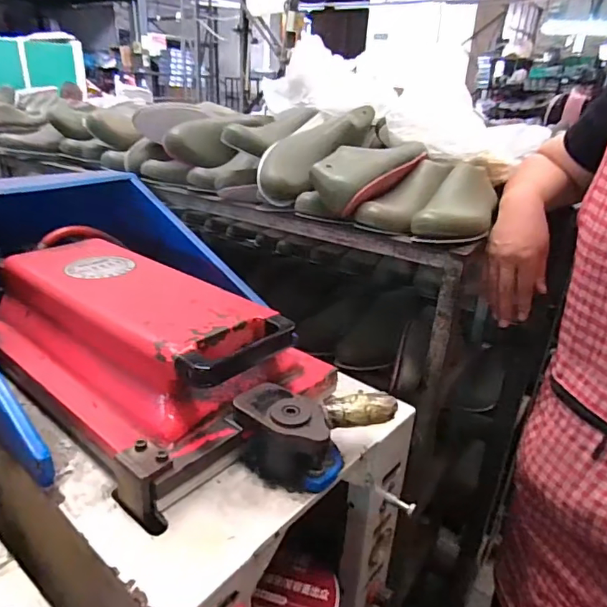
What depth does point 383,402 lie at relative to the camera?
0.547 metres

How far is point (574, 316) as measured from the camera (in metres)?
0.624

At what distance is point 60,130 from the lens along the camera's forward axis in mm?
1189

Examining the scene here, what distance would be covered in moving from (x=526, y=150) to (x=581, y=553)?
65.7cm

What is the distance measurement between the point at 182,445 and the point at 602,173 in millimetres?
613

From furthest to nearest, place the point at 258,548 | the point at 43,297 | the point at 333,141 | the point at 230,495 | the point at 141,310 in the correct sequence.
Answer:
the point at 333,141 → the point at 43,297 → the point at 141,310 → the point at 230,495 → the point at 258,548

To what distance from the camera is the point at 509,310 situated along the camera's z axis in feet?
2.252

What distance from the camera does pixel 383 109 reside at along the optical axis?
98.2 centimetres

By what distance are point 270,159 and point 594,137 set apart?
47.7 centimetres

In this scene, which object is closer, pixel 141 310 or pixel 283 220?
pixel 141 310

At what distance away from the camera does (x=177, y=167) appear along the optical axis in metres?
0.948

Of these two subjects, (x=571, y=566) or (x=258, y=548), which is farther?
(x=571, y=566)

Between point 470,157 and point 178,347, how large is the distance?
1.992 ft

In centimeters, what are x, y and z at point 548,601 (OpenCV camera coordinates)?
(33.1, 40.4, 65.5)

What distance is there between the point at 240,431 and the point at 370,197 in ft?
1.231

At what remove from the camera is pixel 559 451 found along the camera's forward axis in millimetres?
602

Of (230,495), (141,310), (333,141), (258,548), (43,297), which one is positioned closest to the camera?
(258,548)

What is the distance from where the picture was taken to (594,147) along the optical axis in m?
0.697

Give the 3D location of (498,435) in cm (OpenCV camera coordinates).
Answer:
(41.1, 27.7, 101.7)

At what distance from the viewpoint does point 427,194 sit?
72.9cm

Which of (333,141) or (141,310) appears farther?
(333,141)

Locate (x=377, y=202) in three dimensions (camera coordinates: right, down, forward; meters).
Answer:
(0.108, -0.148, 0.705)

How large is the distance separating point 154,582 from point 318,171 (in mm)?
526
